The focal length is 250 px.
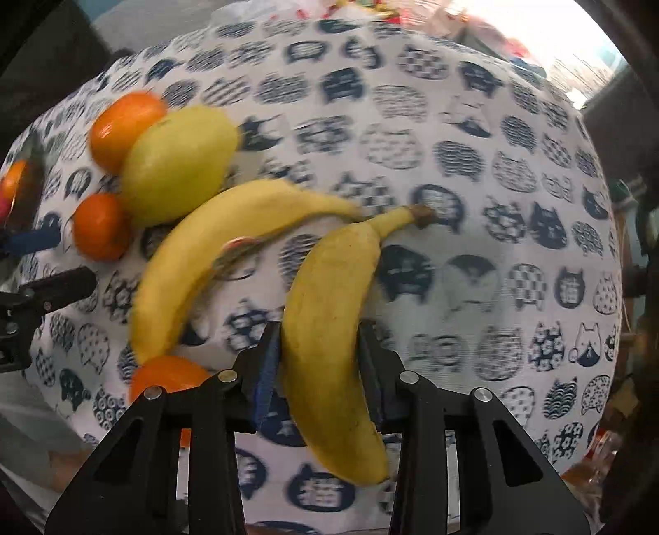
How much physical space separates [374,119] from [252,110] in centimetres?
9.1

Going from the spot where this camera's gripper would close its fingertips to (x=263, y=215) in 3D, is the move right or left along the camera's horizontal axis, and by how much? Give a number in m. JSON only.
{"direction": "left", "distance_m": 0.029}

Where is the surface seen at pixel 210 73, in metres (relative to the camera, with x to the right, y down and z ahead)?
(-0.098, -0.174, 0.164)

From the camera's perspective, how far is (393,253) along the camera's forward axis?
0.468 ft

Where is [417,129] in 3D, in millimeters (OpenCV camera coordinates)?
(73, -101, 157)

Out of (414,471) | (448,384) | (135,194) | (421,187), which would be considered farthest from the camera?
(421,187)

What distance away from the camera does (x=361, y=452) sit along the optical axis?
3.54 inches

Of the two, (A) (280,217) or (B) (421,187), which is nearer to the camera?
(A) (280,217)

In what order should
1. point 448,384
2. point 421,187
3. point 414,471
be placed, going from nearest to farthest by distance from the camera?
point 414,471, point 448,384, point 421,187

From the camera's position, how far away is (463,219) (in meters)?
0.145

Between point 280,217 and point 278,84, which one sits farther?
point 278,84

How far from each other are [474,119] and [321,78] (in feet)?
0.421

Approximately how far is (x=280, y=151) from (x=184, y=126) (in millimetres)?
71

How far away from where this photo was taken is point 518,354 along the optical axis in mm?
124

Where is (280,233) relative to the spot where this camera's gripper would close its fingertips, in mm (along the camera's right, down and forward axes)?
(-24, -56, 19)

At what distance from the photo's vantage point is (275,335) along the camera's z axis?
105mm

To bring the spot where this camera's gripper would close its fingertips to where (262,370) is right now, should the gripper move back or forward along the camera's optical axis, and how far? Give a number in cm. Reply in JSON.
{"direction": "back", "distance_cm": 4.7}

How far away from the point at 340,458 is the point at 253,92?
0.803 ft

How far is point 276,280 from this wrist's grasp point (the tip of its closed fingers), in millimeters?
40

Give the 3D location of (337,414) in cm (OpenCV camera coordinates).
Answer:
(0.8, 6.3, 9.4)

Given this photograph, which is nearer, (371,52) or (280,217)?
(280,217)

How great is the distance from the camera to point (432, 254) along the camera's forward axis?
5.61 inches

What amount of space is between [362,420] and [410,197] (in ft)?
0.424

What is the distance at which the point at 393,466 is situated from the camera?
0.344 ft

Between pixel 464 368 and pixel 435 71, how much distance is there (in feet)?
0.735

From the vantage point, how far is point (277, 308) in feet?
0.457

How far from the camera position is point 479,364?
12.6 centimetres
